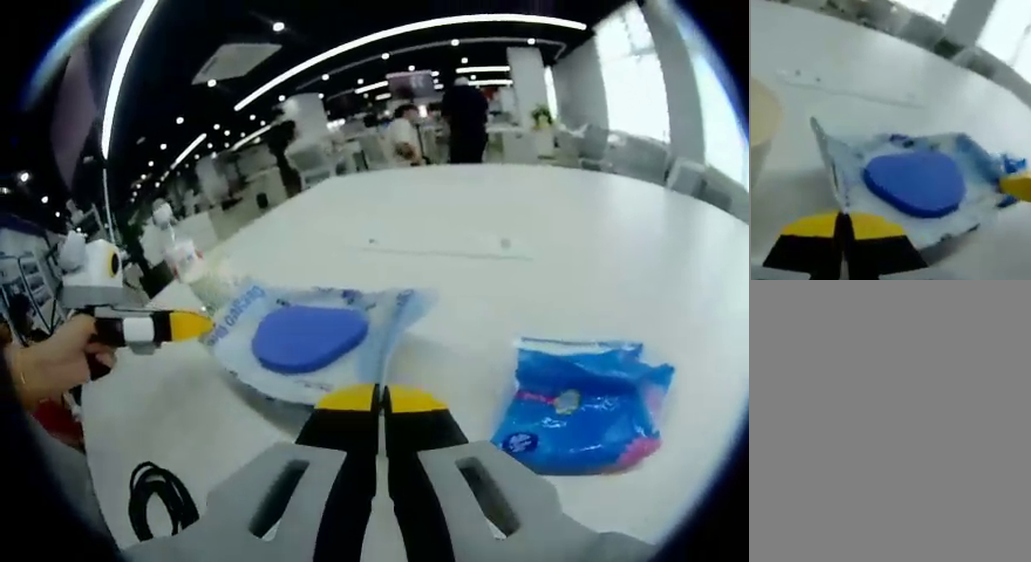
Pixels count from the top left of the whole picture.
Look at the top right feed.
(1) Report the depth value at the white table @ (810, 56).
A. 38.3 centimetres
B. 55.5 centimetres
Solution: A.
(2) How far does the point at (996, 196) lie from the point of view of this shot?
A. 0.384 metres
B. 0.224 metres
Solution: B.
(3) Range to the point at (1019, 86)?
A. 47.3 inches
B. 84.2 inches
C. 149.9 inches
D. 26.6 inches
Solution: B.
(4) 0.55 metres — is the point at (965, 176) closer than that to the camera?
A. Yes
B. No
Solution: A.
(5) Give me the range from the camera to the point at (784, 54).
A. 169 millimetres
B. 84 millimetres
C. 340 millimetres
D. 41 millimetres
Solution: C.
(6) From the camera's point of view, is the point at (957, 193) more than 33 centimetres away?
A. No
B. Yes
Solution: A.
